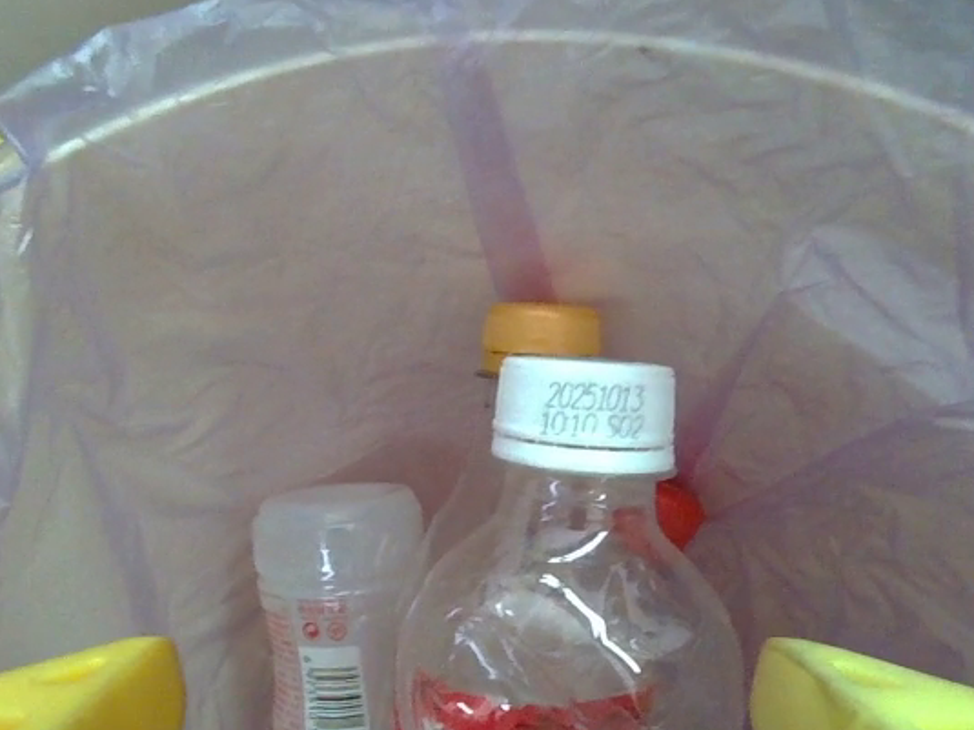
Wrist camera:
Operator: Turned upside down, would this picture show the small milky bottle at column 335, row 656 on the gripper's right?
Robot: Yes.
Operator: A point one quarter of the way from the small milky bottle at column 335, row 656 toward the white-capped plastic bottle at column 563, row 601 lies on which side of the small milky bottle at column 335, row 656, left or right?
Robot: Right.
